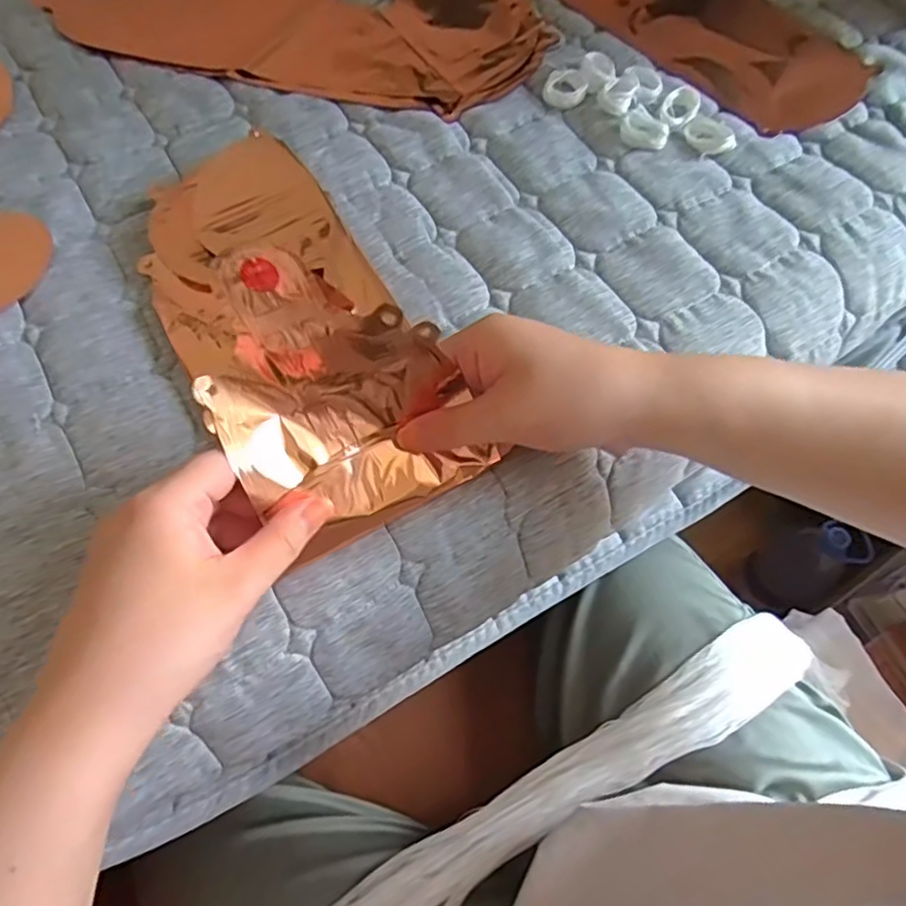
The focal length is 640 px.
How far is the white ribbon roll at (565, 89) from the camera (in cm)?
47.2
